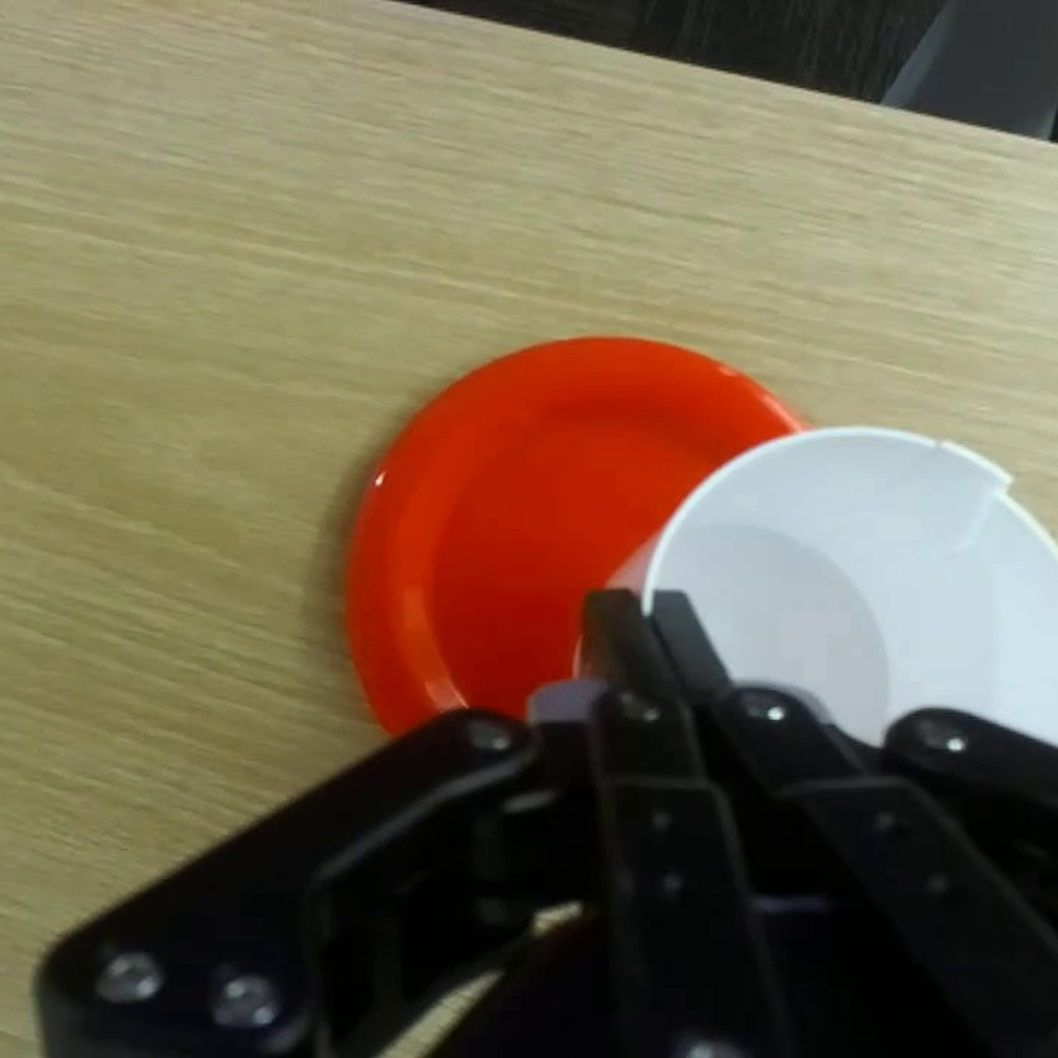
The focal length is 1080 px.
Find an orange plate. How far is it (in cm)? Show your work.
Location: (540, 472)
Endpoints: (363, 685), (677, 347)
Size in pixels = sqrt((677 - 363)**2 + (685 - 347)**2) = 461 px
True size ~ 12.2 cm
Distance from the camera = focal length * true size / size in pixels = 1080 * 12.2 / 461 = 28.6 cm
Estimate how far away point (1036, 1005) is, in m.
0.07
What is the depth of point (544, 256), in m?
0.30
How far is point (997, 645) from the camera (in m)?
0.19
